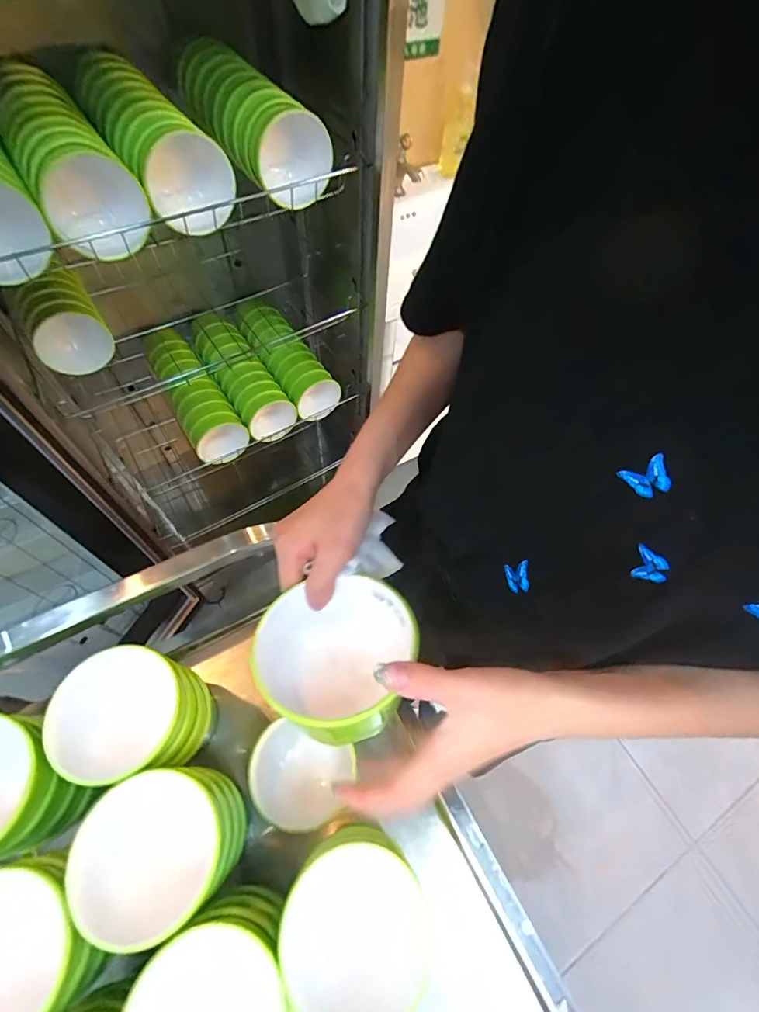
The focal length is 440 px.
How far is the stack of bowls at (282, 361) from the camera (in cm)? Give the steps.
Endpoints: (247, 300), (326, 416)
Physical size ≈ 32.3 cm
Size in the image = √((326 - 247)² + (416 - 300)²) = 140 px
Distance = focal length · physical size / size in the image = 440 · 32.3 / 140 = 101.5 cm
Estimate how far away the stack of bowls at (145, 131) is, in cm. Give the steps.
Endpoints: (89, 48), (218, 230)
Physical size ≈ 30.8 cm
Size in the image = √((218 - 89)² + (230 - 48)²) = 223 px
Distance = focal length · physical size / size in the image = 440 · 30.8 / 223 = 60.8 cm
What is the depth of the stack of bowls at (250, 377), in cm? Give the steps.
Endpoints: (202, 314), (282, 438)
Physical size ≈ 33.1 cm
Size in the image = √((282 - 202)² + (438 - 314)²) = 148 px
Distance = focal length · physical size / size in the image = 440 · 33.1 / 148 = 98.4 cm
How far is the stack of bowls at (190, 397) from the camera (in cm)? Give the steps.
Endpoints: (149, 332), (233, 460)
Physical size ≈ 33.5 cm
Size in the image = √((233 - 149)² + (460 - 332)²) = 153 px
Distance = focal length · physical size / size in the image = 440 · 33.5 / 153 = 96.3 cm
